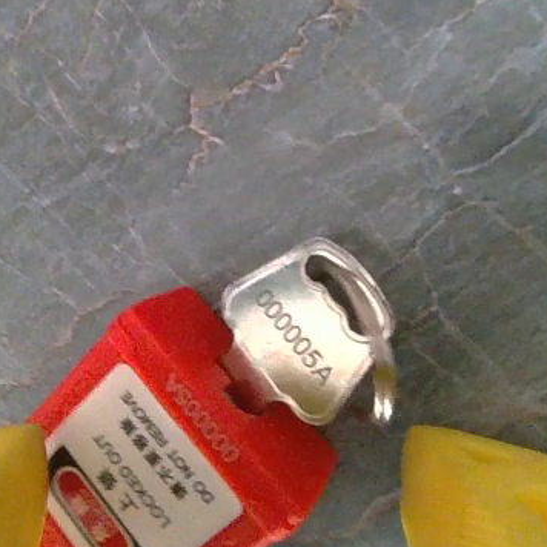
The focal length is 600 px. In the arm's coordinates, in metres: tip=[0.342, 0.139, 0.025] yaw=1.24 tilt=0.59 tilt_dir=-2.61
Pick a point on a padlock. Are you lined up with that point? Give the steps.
Padlock: at (232, 455)
Going straight down, the gripper lands at: (225, 452)
Gap right in the picture ≈ 0.006 m
Gap up in the picture ≈ 0.005 m
Picture right, in the arm's axes = (cos(yaw), sin(yaw)) = (cos(1.24), sin(1.24)) = (0.325, 0.946)
Picture up, in the arm's axes = (-sin(yaw), cos(yaw)) = (-0.946, 0.325)
Move = gap right × picture right + gap up × picture up = 0.006 × (0.325, 0.946) + 0.005 × (-0.946, 0.325) = (-0.003, 0.007) m
Goal = tip + move = (0.342, 0.139) + (-0.003, 0.007) = (0.339, 0.146) m
Distance to move = √((-0.003)² + 0.007²) = 0.008 m
Lined up (within 0.02 m)? 0.008 < 0.02, so yes
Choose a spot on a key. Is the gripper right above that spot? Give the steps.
Key: at (304, 332)
Going straight down, the gripper lands at: (225, 452)
Gap right in the picture ≈ 0.012 m
Gap up in the picture ≈ 0.021 m
Picture right, in the arm's axes = (cos(yaw), sin(yaw)) = (cos(1.24), sin(1.24)) = (0.325, 0.946)
Picture up, in the arm's axes = (-sin(yaw), cos(yaw)) = (-0.946, 0.325)
Move = gap right × picture right + gap up × picture up = 0.012 × (0.325, 0.946) + 0.021 × (-0.946, 0.325) = (-0.016, 0.018) m
Goal = tip + move = (0.342, 0.139) + (-0.016, 0.018) = (0.326, 0.157) m
Distance to move = √((-0.016)² + 0.018²) = 0.024 m
Lined up (within 0.02 m)? 0.024 ≥ 0.02, so no
